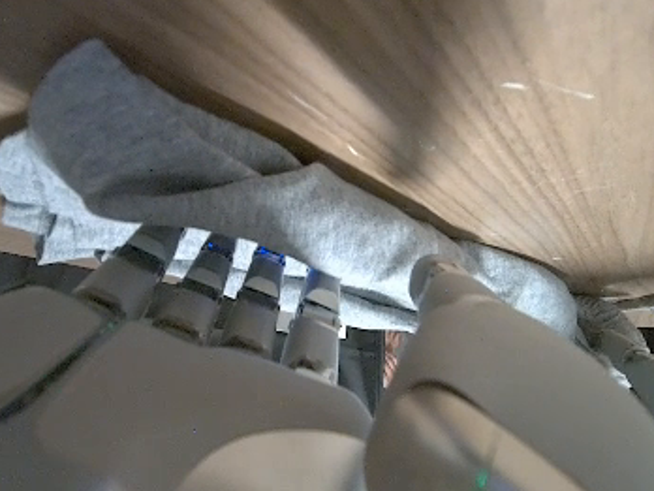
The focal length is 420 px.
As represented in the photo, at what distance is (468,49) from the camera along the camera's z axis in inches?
3.67

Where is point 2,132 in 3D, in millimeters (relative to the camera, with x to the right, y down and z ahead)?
(-120, -39, 141)

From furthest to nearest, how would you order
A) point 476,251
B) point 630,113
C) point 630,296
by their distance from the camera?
point 630,296
point 476,251
point 630,113

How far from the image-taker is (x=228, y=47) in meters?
0.094

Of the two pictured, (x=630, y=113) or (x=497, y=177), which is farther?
(x=497, y=177)

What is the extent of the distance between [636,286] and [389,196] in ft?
0.843

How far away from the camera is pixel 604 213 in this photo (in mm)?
189

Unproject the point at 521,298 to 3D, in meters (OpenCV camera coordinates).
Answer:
(0.111, 0.028, 0.257)

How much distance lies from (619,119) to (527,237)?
12.0 cm

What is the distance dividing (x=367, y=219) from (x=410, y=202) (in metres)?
0.053

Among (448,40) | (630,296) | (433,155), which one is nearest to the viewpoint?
(448,40)

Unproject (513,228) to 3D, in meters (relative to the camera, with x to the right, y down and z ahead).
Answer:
(0.091, -0.008, 0.217)

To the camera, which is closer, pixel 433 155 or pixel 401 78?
pixel 401 78

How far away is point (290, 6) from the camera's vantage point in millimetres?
82

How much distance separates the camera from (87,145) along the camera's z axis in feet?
0.330

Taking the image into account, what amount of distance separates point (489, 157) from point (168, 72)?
102 mm

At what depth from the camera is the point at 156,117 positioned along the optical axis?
0.098m

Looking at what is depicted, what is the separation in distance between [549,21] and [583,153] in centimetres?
6.3

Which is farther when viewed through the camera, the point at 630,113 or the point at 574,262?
the point at 574,262

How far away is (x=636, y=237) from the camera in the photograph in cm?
22.0

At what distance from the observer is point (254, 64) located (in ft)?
0.328

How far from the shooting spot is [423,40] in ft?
0.299

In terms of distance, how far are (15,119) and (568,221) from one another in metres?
0.227
